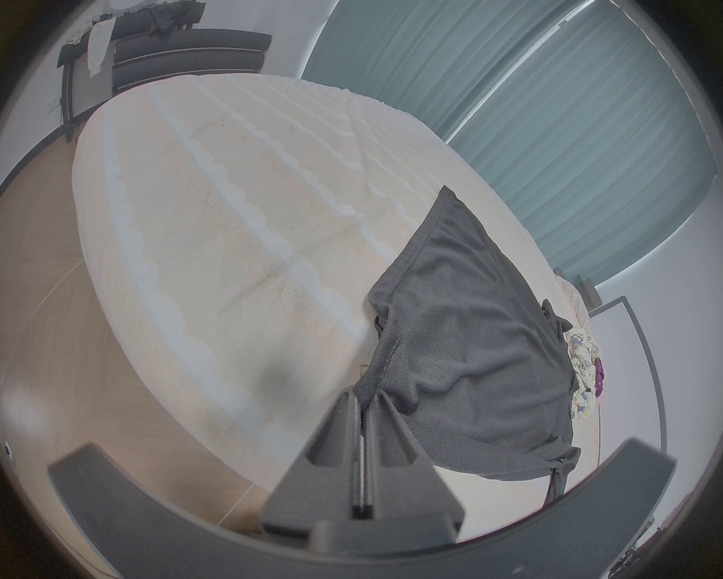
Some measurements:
Input: If I drew a straight line from the spot at pixel <452, 121> to the spot at pixel <486, 412>, how long would it be (m)? Digits only.
Output: 1.705
Input: For this image, is the camera closer to the spot at pixel <323, 183> or not, when compared with the spot at pixel <275, 228>?
Output: no
Input: How much distance separates the camera from the spot at pixel <195, 230> (m)? Digits only.
Output: 0.096
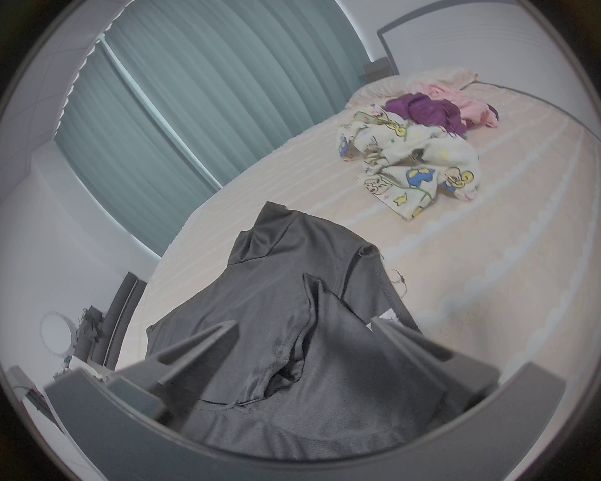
Input: If I drew a straight line from the spot at pixel <367, 177> to the spot at pixel <372, 256>, how long would it be (m)? Digits only.
Output: 0.167
Input: For this image, is the camera closer to the spot at pixel <372, 256> or not, when compared with the spot at pixel <152, 243>?
Output: yes
Input: How much distance separates the camera from the spot at pixel <339, 136> (m)? Digits only.
Output: 0.328
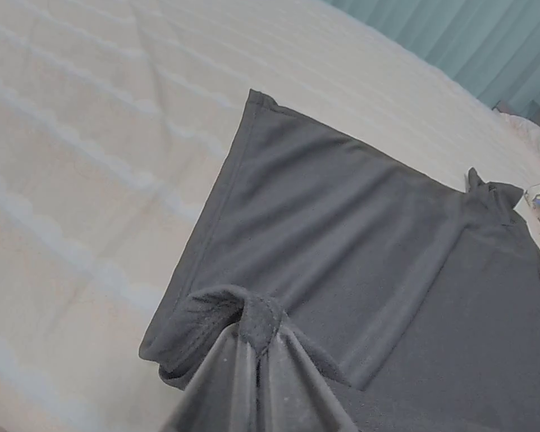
Input: If I drew a straight line from the spot at pixel <8, 42> to the spot at pixel <198, 225>, how long would it be (m)? Digits only.
Output: 0.331
Input: For this image, is the camera closer to the spot at pixel <8, 42> or not, when compared with the spot at pixel <181, 27>?
Output: yes
Input: How much distance separates the camera from the spot at pixel <120, 402> (m)? Digits only.
Output: 0.134
